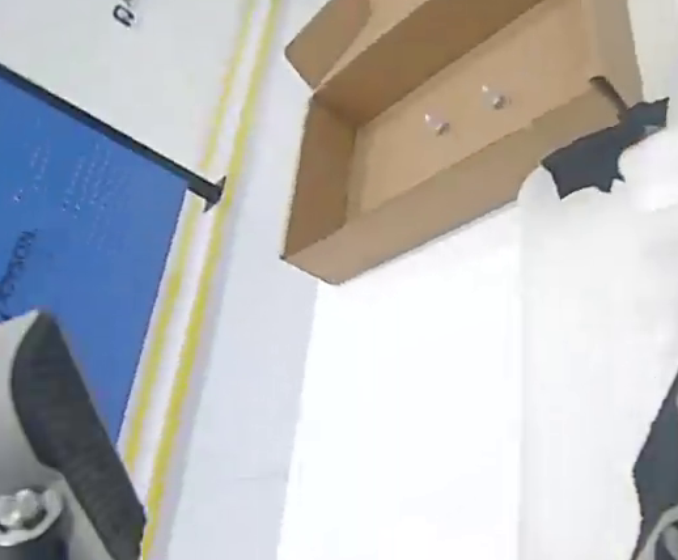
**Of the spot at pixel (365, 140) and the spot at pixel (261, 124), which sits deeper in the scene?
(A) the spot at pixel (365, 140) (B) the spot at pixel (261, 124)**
(B) the spot at pixel (261, 124)

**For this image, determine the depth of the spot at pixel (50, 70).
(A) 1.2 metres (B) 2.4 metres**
(B) 2.4 metres

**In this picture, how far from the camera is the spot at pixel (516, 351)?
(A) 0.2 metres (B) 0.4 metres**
(B) 0.4 metres

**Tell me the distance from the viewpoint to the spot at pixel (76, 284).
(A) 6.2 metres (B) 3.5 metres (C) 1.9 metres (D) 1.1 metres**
(C) 1.9 metres

